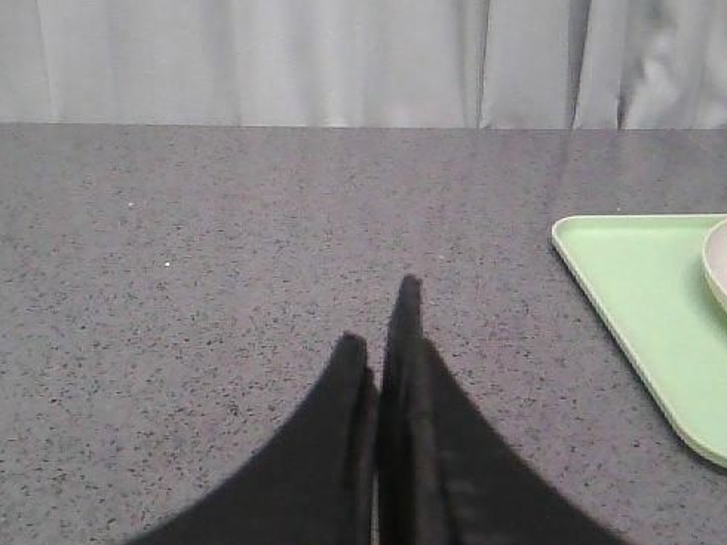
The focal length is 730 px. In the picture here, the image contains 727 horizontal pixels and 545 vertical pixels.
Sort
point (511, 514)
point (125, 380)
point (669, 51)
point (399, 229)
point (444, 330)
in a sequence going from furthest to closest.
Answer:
point (669, 51), point (399, 229), point (444, 330), point (125, 380), point (511, 514)

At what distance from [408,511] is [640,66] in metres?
0.809

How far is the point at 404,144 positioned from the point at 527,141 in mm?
135

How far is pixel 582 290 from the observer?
20.30 inches

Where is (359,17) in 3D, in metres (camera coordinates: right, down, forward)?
(-0.004, -0.258, 0.724)

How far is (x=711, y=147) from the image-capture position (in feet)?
2.527

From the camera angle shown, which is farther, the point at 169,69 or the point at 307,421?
the point at 169,69

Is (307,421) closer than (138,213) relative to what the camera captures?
Yes

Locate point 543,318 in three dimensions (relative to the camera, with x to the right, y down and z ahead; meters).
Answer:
(0.120, 0.031, 0.483)

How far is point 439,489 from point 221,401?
0.344 metres

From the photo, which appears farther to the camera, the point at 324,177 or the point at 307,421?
the point at 324,177

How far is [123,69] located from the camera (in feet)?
2.391

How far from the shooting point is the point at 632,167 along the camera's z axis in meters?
0.717

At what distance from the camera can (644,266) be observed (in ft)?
1.779

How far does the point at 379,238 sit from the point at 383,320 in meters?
0.112

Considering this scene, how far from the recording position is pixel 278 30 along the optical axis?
0.724 metres

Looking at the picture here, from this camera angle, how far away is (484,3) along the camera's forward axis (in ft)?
2.387

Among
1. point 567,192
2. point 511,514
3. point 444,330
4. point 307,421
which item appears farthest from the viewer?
point 567,192

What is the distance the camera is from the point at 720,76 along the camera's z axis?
800 mm

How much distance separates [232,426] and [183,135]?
1.402ft

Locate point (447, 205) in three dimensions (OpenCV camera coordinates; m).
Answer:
(0.073, -0.058, 0.626)

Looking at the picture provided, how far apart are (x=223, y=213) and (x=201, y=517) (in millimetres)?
543

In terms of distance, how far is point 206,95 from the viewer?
29.63 inches
